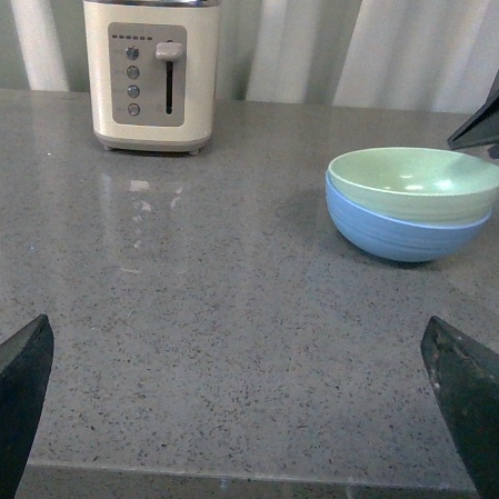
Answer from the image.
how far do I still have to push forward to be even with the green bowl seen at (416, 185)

31cm forward.

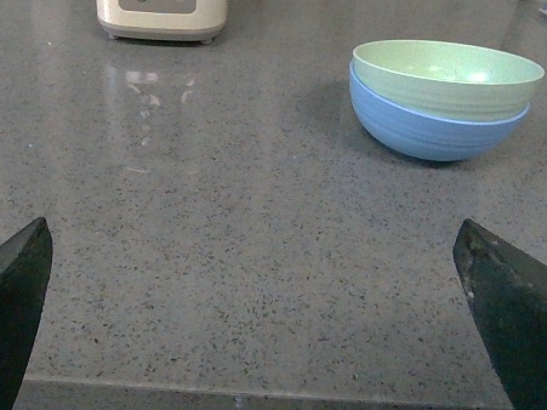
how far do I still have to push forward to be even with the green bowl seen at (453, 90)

21cm forward.

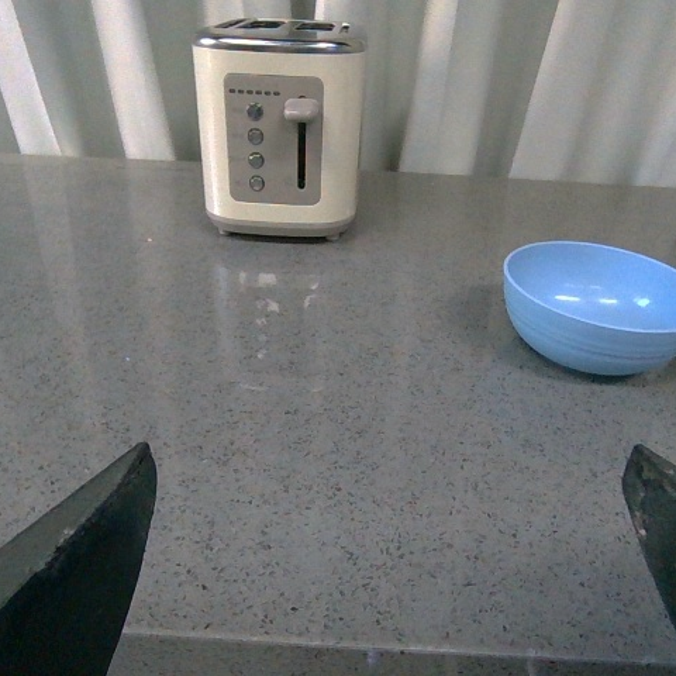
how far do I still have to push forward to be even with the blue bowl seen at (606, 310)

31cm forward.

